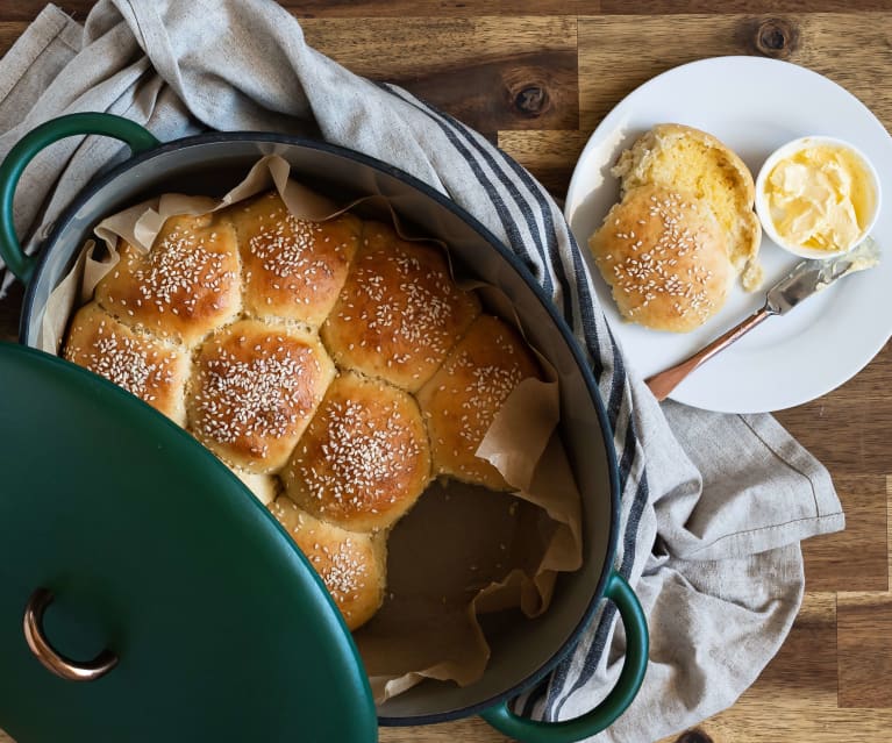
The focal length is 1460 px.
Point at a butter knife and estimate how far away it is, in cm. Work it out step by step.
Pixel: (775, 305)
Edges: (651, 388), (875, 242)
Apparent size = √((875 − 651)² + (388 − 242)²) = 267 px
True size ≈ 14.5 cm
Distance from the camera = focal length × true size / apparent size = 1460 × 14.5 / 267 = 79.3 cm
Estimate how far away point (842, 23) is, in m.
0.81
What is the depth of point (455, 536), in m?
0.78
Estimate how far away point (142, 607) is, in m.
0.59
